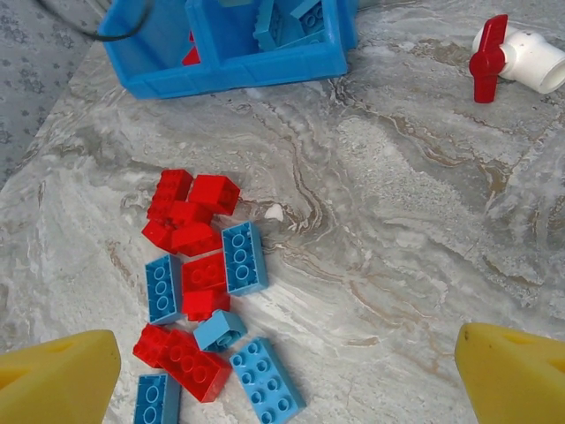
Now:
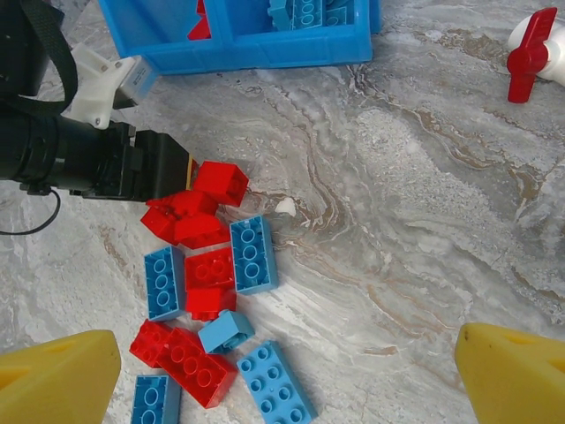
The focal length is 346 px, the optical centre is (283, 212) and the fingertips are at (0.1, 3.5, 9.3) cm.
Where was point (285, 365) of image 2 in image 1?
[274, 359]
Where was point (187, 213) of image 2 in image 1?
[183, 223]
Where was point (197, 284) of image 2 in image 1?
[192, 288]
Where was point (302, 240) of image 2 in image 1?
[289, 242]
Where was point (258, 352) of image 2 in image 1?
[248, 347]
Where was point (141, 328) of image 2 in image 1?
[143, 331]
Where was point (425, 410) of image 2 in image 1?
[405, 395]
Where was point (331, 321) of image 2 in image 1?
[317, 317]
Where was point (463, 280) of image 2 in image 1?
[438, 271]
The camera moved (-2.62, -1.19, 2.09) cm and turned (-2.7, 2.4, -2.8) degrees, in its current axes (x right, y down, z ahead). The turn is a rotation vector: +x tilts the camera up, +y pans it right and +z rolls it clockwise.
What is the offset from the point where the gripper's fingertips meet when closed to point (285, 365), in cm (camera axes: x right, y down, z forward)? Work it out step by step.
In image 1: (274, 359)
Lens distortion: small
Corrected for the turn = (274, 359) rotated by (2.7, -2.4, 2.8) degrees = (253, 339)
Shift in x = 253 − 285 = -32 px
Pixels from centre = 253 − 283 = -30 px
Depth = (focal length × move right − pixels from centre × move ahead) ÷ shift = (346 × (-2.62) − (-30) × 2.09) ÷ (-32) = (-906.52 − (-62.7)) ÷ (-32) = -843.82 ÷ (-32) = 26.4 cm
Right of the camera = (x − centre x) × depth ÷ focal length = (285 − 283) × 26.4 ÷ 346 = 0.2 cm
Down from the camera = (y − centre y) × depth ÷ focal length = (365 − 212) × 26.4 ÷ 346 = 11.7 cm
From the fingertips = (right, down, depth) − fingertips = (0.2, 11.7, 26.4) − (0.1, 3.5, 9.3) = (0.1, 8.2, 17.1) cm
Between the fingers? no
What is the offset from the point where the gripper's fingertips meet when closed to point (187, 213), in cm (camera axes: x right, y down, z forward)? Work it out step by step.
In image 1: (183, 223)
Lens distortion: small
Corrected for the turn = (183, 223) rotated by (2.7, -2.4, 2.8) degrees = (167, 201)
Shift in x = 167 − 187 = -20 px
Pixels from centre = 167 − 283 = -116 px
Depth = (focal length × move right − pixels from centre × move ahead) ÷ shift = (346 × (-2.62) − (-116) × 2.09) ÷ (-20) = (-906.52 − (-242.44)) ÷ (-20) = -664.08 ÷ (-20) = 33.2 cm
Right of the camera = (x − centre x) × depth ÷ focal length = (187 − 283) × 33.2 ÷ 346 = -9.2 cm
Down from the camera = (y − centre y) × depth ÷ focal length = (213 − 212) × 33.2 ÷ 346 = 0.1 cm
From the fingertips = (right, down, depth) − fingertips = (-9.2, 0.1, 33.2) − (0.1, 3.5, 9.3) = (-9.3, -3.4, 23.9) cm
Between the fingers? no
